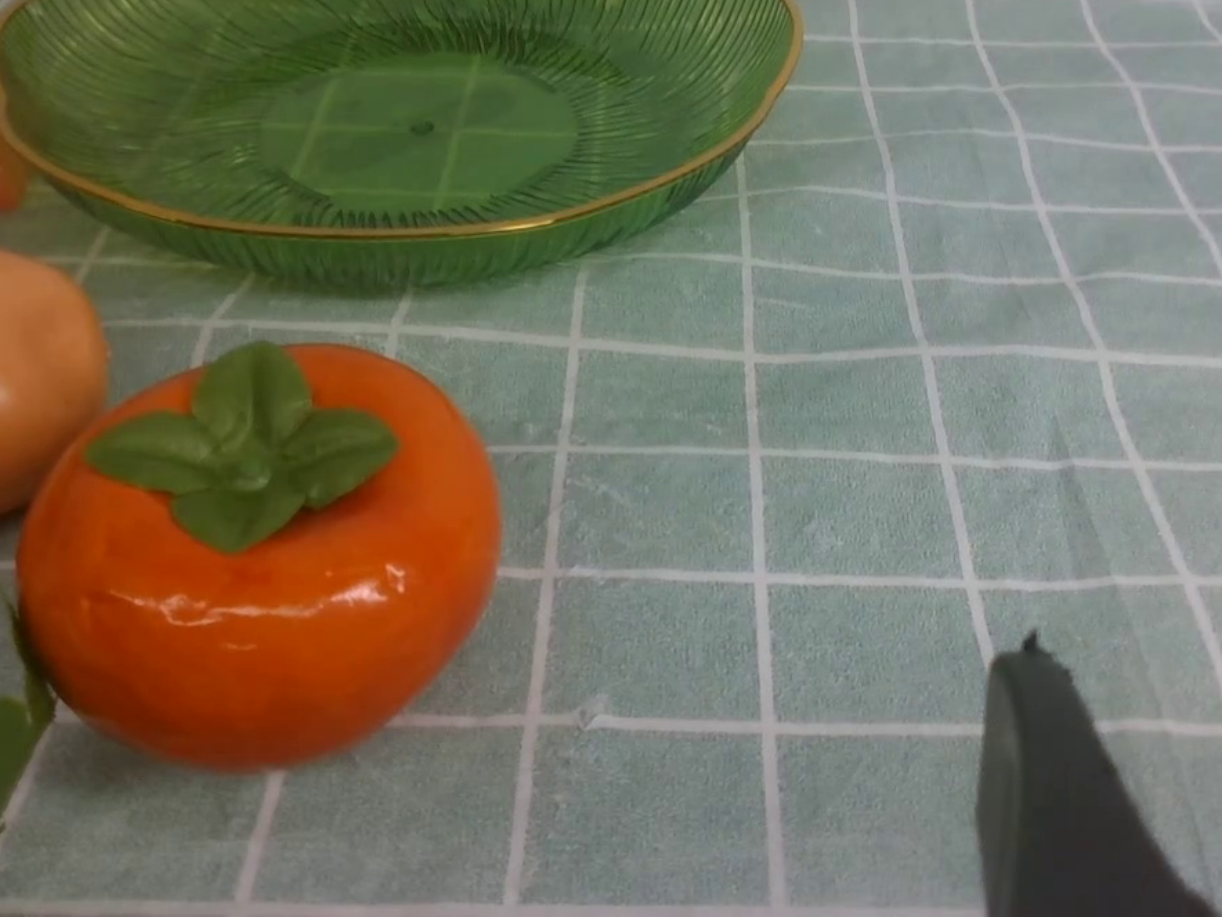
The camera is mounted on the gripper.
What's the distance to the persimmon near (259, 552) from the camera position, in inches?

It's about 8.4in away.

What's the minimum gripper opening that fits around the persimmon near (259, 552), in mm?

My estimate is 87mm.

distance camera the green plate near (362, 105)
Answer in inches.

17.4in or so.

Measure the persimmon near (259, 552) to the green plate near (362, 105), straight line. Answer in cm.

It's about 27.0cm.

